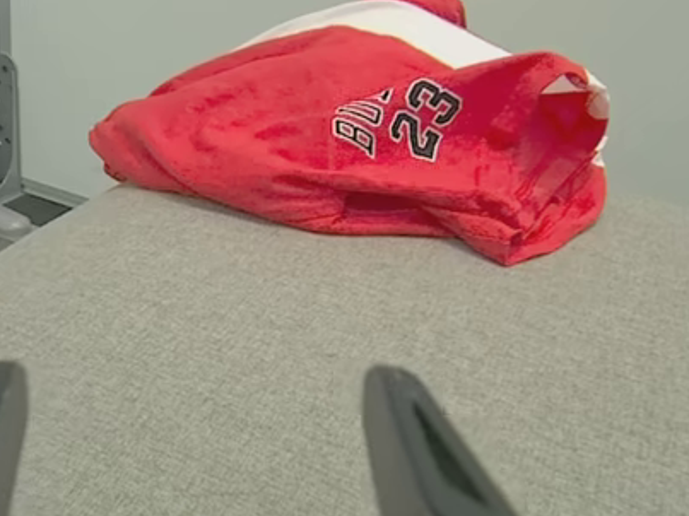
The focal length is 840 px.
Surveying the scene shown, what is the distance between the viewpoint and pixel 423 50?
0.48 meters

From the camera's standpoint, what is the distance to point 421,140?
456 mm

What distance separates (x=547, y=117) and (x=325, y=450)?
26.2cm

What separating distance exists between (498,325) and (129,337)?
15.2cm

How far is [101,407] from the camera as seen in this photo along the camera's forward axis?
0.28m

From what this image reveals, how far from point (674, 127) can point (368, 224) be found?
51.1 cm

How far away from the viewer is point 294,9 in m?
0.90

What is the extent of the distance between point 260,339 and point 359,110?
0.507 ft

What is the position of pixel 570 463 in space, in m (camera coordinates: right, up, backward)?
(0.074, -0.069, -0.294)

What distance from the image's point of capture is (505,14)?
2.761 ft

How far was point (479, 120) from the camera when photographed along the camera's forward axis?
468 millimetres

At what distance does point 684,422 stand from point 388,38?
267mm

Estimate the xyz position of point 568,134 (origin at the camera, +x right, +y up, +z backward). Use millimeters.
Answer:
(116, 65, -490)

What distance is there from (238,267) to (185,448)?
124mm

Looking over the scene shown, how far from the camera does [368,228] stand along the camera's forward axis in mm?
419

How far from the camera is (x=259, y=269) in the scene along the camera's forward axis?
0.38 meters

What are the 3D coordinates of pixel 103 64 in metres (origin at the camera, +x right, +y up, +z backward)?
(-0.286, 0.234, -0.993)

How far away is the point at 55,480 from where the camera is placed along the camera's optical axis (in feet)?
0.82
